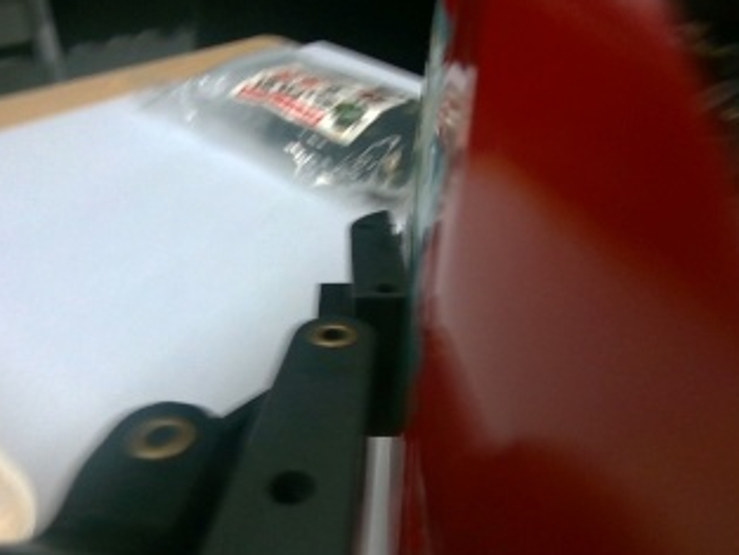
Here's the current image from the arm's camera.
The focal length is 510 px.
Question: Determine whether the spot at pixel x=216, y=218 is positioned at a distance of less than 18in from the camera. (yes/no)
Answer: Yes.

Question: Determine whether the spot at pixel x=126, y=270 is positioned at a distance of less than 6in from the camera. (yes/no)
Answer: No.

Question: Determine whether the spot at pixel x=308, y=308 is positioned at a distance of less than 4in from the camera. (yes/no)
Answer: No.

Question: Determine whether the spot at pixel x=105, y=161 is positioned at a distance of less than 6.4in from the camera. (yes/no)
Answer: No.

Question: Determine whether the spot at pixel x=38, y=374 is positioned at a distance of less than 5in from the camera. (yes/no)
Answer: No.

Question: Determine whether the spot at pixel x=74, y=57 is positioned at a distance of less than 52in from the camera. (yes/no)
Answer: No.

